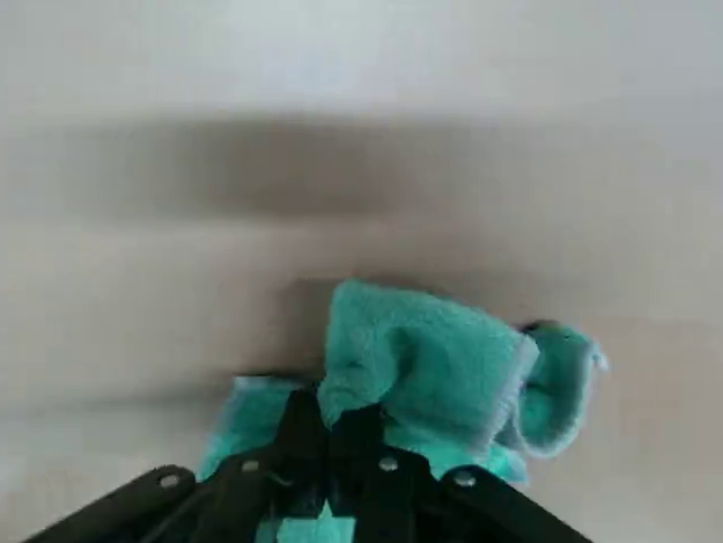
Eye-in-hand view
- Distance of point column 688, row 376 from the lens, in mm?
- Roughly 183 mm from the viewpoint.
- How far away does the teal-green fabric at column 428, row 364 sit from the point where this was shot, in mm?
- I'd estimate 136 mm.
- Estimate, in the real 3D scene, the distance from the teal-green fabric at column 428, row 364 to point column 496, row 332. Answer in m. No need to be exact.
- That's roughly 0.02 m.
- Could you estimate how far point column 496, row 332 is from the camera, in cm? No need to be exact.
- 13 cm from the camera.
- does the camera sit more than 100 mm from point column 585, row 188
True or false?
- true
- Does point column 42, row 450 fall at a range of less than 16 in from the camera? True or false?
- true
